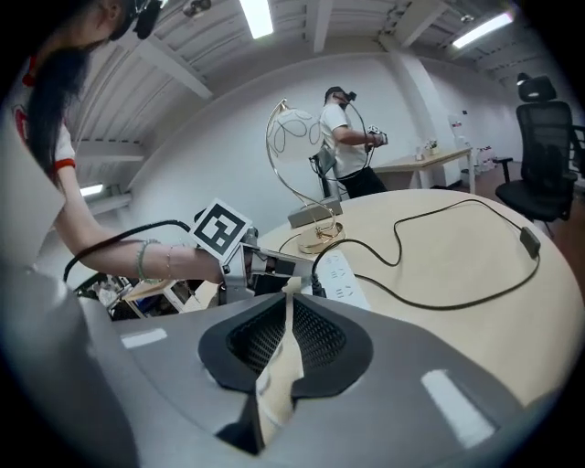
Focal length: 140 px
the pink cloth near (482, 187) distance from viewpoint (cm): pink cloth not found
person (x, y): (345, 137)
